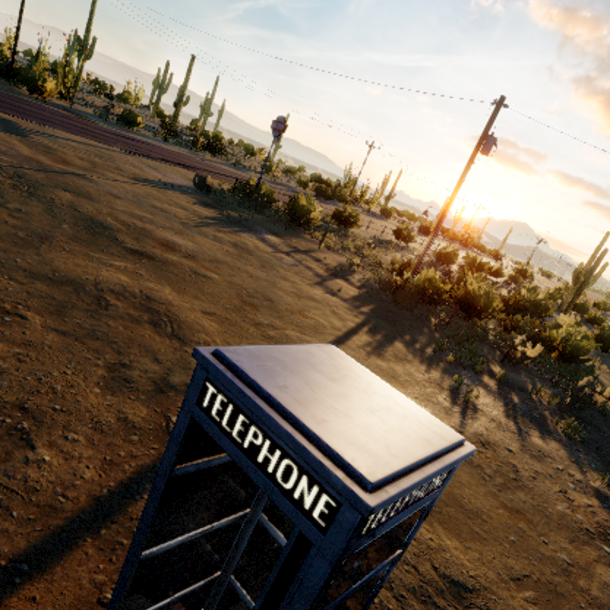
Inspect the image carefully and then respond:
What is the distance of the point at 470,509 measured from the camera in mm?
6935

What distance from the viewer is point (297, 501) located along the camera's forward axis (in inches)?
66.3

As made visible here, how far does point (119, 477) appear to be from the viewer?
4.74 metres

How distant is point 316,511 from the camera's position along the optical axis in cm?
163

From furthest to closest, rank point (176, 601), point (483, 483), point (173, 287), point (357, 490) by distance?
point (173, 287) → point (483, 483) → point (176, 601) → point (357, 490)

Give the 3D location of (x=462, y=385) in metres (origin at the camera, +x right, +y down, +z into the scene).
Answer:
(4.23, 2.19, 12.35)

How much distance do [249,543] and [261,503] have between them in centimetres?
33

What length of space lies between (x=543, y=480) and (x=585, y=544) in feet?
5.66

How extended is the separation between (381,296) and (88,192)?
1088 centimetres

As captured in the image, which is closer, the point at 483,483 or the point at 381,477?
the point at 381,477

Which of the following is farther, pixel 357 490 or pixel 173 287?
pixel 173 287

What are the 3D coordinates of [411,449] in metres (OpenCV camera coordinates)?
(0.44, 0.61, 1.89)

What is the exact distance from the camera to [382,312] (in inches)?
644

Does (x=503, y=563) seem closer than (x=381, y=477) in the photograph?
No

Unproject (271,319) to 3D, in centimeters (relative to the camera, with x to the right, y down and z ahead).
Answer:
(-78, 38, 1105)

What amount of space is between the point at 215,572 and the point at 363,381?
1.93m

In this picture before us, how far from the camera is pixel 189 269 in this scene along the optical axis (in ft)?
39.0

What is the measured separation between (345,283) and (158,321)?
10655 mm

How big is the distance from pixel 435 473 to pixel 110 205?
46.8ft

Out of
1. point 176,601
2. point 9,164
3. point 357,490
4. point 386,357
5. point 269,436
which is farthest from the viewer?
point 9,164

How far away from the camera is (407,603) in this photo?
4.68m

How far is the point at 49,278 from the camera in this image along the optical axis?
27.5 feet

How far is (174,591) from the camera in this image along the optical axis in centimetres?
289
